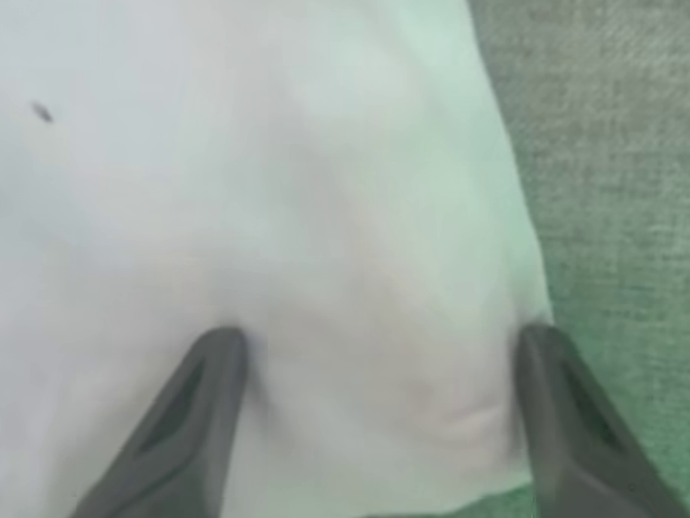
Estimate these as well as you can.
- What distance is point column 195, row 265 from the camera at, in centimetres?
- Point column 195, row 265 sits about 10 centimetres away.
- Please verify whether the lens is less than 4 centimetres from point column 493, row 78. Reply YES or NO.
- NO
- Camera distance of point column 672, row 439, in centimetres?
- Roughly 9 centimetres from the viewpoint.
